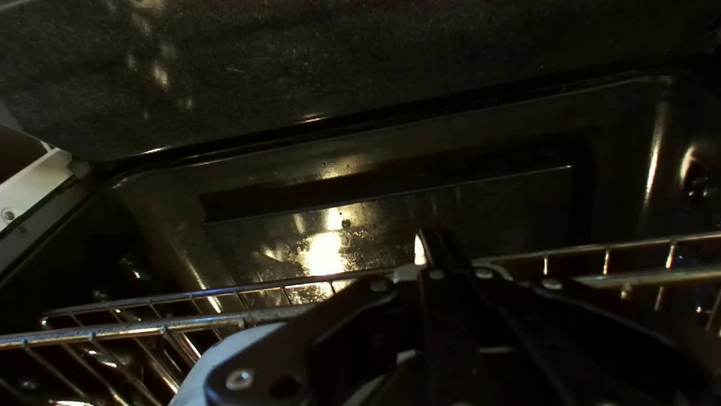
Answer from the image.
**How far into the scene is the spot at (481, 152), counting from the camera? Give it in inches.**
16.7

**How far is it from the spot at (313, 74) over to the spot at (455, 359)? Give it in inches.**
10.9

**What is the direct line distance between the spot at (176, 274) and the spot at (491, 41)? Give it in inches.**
18.1

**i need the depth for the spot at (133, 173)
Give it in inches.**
18.8

